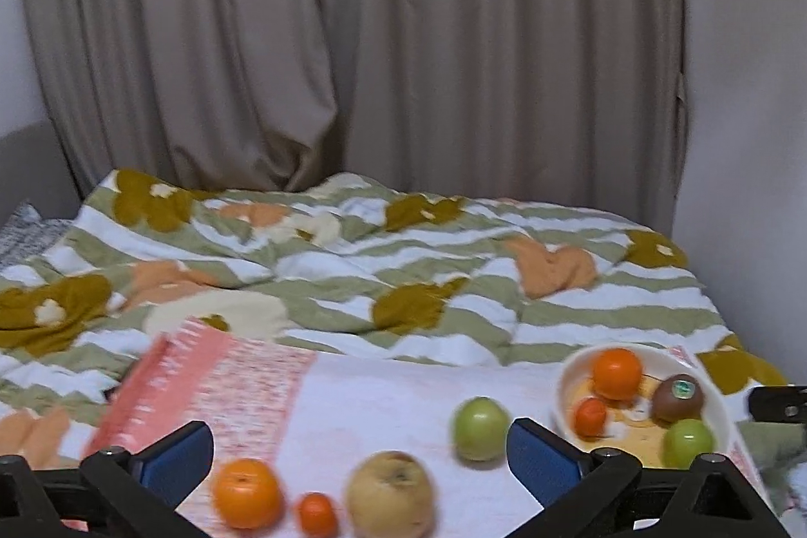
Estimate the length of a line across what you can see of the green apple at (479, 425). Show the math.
Actual size ≈ 5.6 cm
Opposite edges: (472, 460), (486, 397)
Size in the image = √((486 − 472)² + (460 − 397)²) = 65 px
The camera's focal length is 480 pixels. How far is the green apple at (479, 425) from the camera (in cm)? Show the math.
Depth = focal length × actual size / size in the image = 480 × 5.6 / 65 = 41.4 cm
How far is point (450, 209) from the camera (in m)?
1.307
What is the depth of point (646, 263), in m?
1.029
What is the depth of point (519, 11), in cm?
114.2
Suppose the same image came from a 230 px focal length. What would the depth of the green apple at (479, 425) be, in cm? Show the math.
Depth = focal length × actual size / size in the image = 230 × 5.6 / 65 = 19.8 cm
